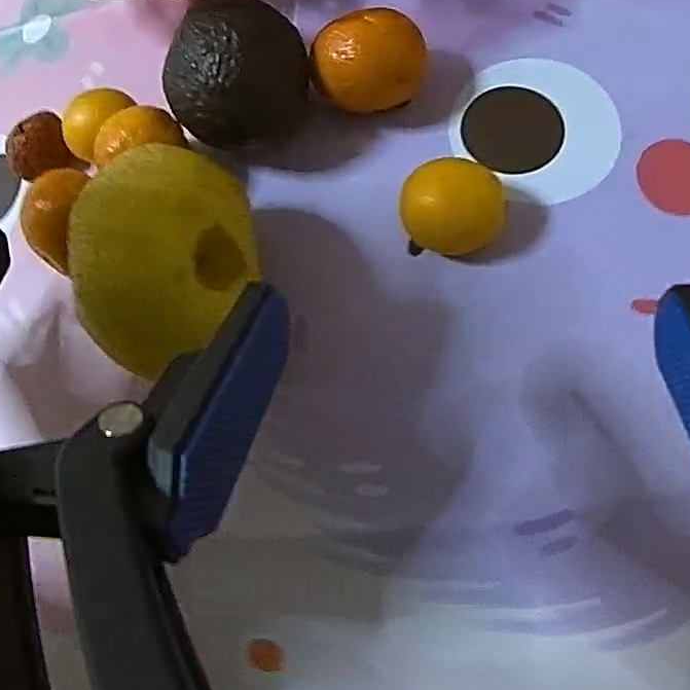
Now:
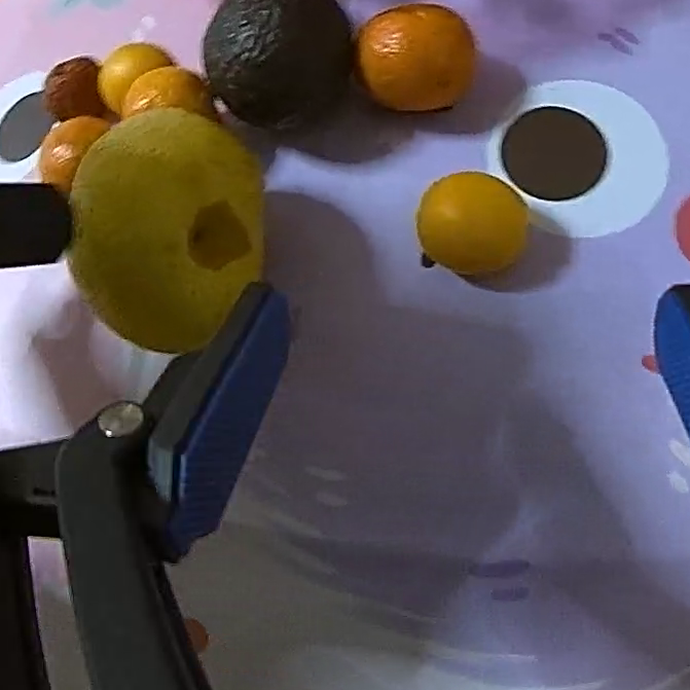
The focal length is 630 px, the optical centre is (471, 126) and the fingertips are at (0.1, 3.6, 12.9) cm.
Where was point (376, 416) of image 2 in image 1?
[392, 404]
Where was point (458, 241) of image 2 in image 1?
[442, 225]
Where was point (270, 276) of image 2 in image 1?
[267, 281]
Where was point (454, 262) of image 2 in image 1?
[440, 245]
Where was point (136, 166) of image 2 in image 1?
[133, 204]
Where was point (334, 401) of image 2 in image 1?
[339, 397]
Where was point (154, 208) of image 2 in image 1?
[158, 241]
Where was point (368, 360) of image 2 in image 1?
[375, 352]
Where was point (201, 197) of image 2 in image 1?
[199, 224]
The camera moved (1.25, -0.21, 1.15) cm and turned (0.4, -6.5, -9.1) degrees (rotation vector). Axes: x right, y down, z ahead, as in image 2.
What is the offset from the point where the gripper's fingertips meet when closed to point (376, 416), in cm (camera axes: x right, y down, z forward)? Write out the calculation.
In image 1: (392, 404)
Lens distortion: noticeable, but triangulation still works here
With the camera's turn undone = (392, 404) rotated by (-0.4, 6.5, 9.1) degrees = (421, 396)
Shift in x = 421 - 376 = 45 px
Pixels from centre = 421 - 471 = -50 px
Depth = (focal length * move right - pixels from centre * move ahead) / shift = (630 * 1.25 - (-50) * 1.15) / 45 = (787.5 - (-57.5)) / 45 = 845 / 45 = 18.8 cm
Right of the camera ≈ -3.1 cm
Down from the camera ≈ 9.5 cm
From the fingertips = (right, down, depth) - fingertips = (-3.1, 9.5, 18.8) - (0.1, 3.6, 12.9) = (-3.2, 5.9, 5.9) cm
Would closing now pinch that exact spot? no
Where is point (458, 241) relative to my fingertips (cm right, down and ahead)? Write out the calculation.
In image 1: (442, 225)
Lens distortion: small
With the camera's turn undone = (442, 225) rotated by (-0.4, 6.5, 9.1) degrees = (498, 229)
Shift in x = 498 - 458 = 40 px
Pixels from centre = 498 - 471 = 27 px
Depth = (focal length * move right - pixels from centre * move ahead) / shift = (630 * 1.25 - 27 * 1.15) / 40 = (787.5 - 31.05) / 40 = 756.45 / 40 = 18.9 cm
Right of the camera = (x - centre x) * depth / focal length = (458 - 471) * 18.9 / 630 = -0.4 cm
Down from the camera = (y - centre y) * depth / focal length = (241 - 126) * 18.9 / 630 = 3.5 cm
From the fingertips = (right, down, depth) - fingertips = (-0.4, 3.5, 18.9) - (0.1, 3.6, 12.9) = (-0.5, -0.1, 6.0) cm
Would closing now pinch that exact spot? no
